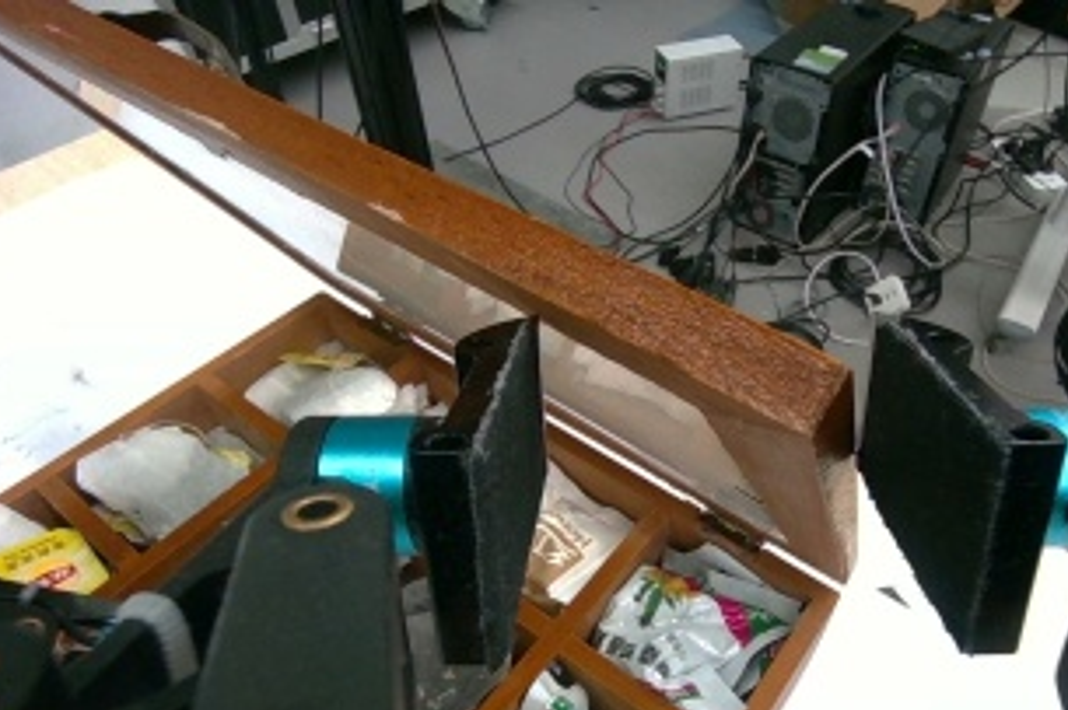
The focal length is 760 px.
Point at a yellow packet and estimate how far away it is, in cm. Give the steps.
Location: (54, 561)
Edges: (3, 549), (103, 566)
Apparent size = sqrt((103 - 3)^2 + (566 - 549)^2) = 101 px
Real size: about 3.4 cm
Depth = focal length * real size / apparent size = 760 * 3.4 / 101 = 25.6 cm
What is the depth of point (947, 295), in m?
1.49
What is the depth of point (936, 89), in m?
1.40
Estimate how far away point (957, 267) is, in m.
1.55
